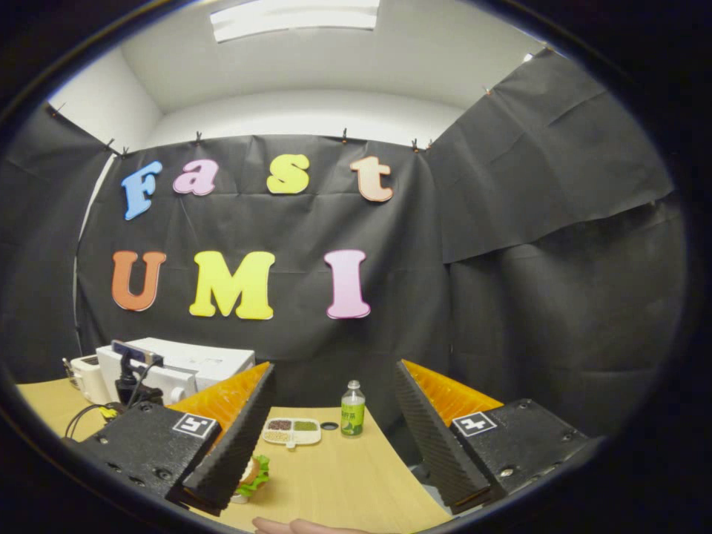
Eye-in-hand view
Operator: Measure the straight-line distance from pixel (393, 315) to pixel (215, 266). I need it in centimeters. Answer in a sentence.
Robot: The real-world distance between pixel (393, 315) and pixel (215, 266) is approximately 75.4 cm.
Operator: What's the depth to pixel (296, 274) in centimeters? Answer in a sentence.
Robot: The image puts pixel (296, 274) at a depth of 90.5 cm.
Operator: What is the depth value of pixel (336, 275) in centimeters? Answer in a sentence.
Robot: Pixel (336, 275) is at a depth of 92.6 cm.
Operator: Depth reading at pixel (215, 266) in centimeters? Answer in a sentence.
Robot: The depth of pixel (215, 266) is 82.4 cm.
